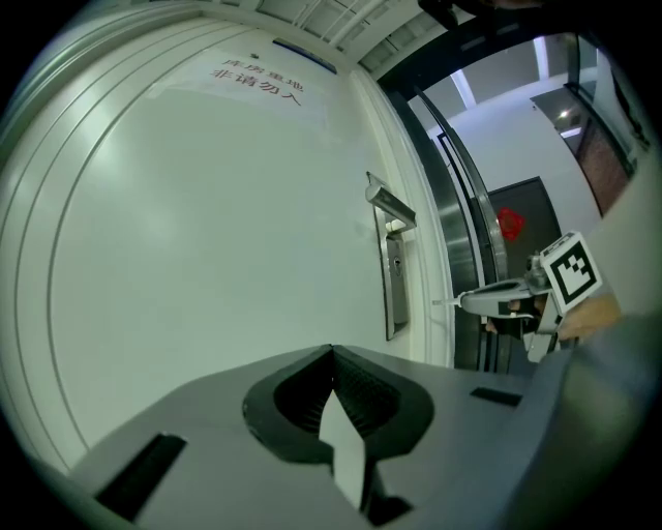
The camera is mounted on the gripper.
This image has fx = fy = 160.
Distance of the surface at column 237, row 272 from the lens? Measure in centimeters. Its depth is about 13.5 centimeters.
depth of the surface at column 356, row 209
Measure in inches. It's about 10.1 inches away.
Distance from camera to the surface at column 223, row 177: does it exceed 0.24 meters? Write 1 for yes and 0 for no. 0
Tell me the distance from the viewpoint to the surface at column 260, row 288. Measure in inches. 5.7 inches.
